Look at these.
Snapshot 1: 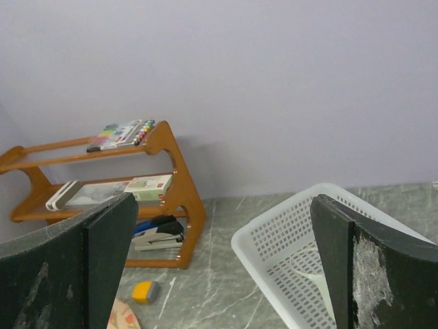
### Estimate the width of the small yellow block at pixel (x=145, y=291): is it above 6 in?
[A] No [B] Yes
A

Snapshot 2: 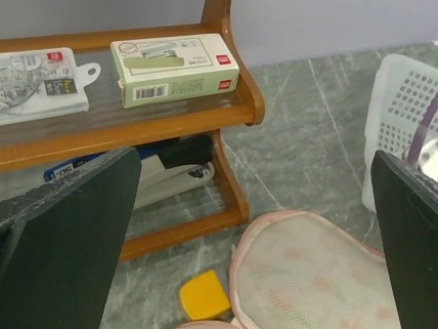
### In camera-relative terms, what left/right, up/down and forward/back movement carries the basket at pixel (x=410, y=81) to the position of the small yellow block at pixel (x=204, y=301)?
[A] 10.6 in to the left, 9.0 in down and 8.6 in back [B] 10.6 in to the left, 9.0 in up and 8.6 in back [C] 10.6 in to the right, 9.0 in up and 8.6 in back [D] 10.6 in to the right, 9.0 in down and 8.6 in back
A

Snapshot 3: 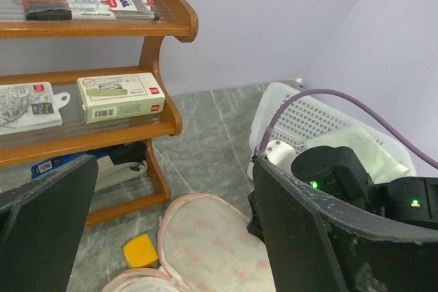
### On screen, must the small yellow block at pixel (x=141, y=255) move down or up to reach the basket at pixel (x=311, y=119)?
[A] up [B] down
A

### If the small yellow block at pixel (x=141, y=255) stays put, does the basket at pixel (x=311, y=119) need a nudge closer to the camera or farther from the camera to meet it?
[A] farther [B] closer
B

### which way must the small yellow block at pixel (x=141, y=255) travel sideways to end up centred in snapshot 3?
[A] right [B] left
A

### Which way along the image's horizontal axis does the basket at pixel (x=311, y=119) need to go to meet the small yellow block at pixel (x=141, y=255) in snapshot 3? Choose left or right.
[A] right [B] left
B

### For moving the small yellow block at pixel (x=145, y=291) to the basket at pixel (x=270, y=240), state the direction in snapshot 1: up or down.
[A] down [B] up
B

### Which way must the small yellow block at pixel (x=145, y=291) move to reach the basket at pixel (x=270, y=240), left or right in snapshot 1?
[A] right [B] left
A

